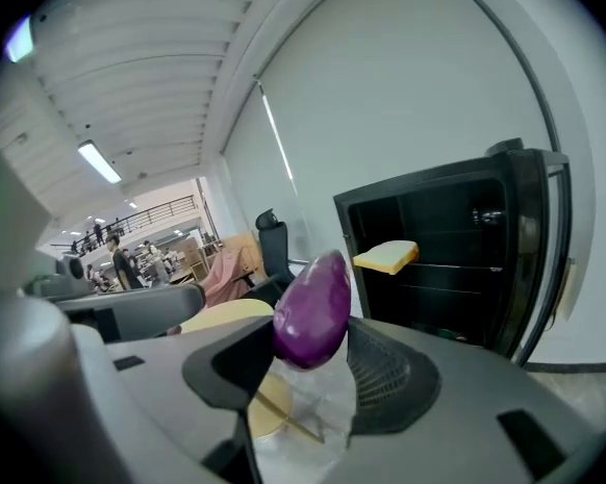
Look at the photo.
Query: How far does the eggplant at (314, 310) sit from point (181, 132)?
Result: 10.6 ft
Query: closer one? point (192, 171) / the eggplant at (314, 310)
Result: the eggplant at (314, 310)
Query: Point (242, 198) is it farther from camera than point (326, 183)? Return a boolean.
Result: true
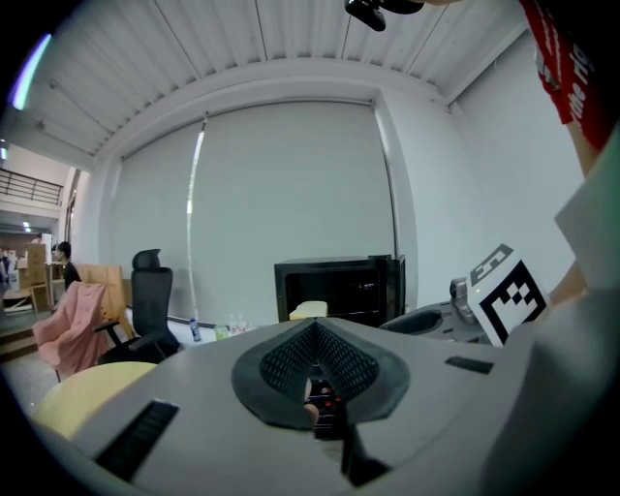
Query: How far does point (438, 322) sit from point (236, 152)?
Result: 5.0 ft
Query: closer one? point (361, 240) / point (438, 322)
Result: point (438, 322)
